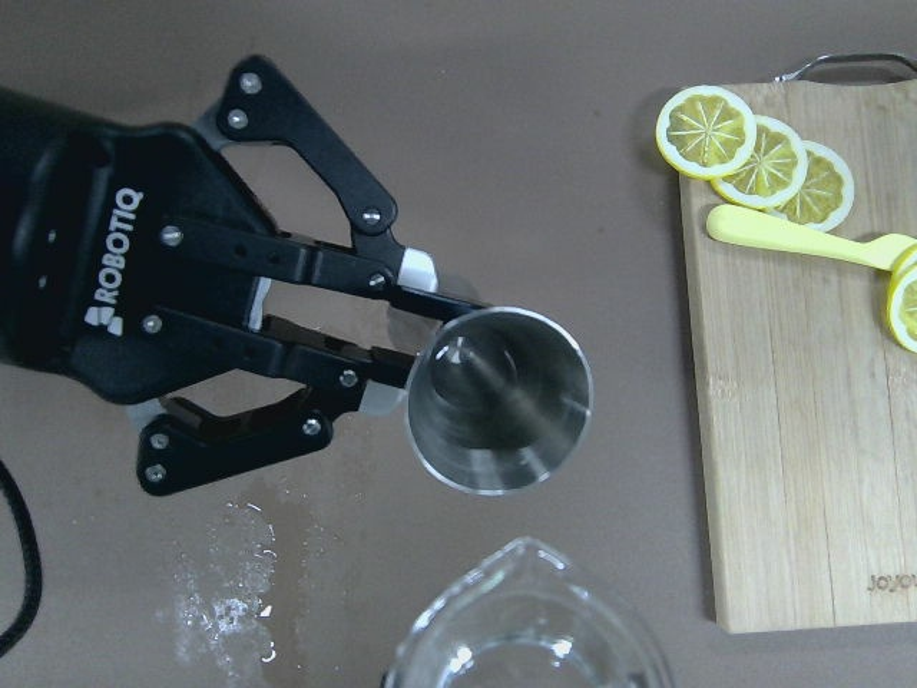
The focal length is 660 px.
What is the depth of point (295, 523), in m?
0.402
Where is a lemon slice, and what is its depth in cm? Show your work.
Pixel: (705, 125)
Edge pixels: (655, 132), (754, 132)
Size in the image = 754 - 655 = 99 px
Physical size ≈ 5.7 cm
Depth = focal length · physical size / size in the image = 660 · 5.7 / 99 = 38.0 cm
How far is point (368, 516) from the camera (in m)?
0.403
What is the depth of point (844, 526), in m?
0.390
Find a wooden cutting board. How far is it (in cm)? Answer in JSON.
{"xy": [807, 387], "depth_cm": 39.5}
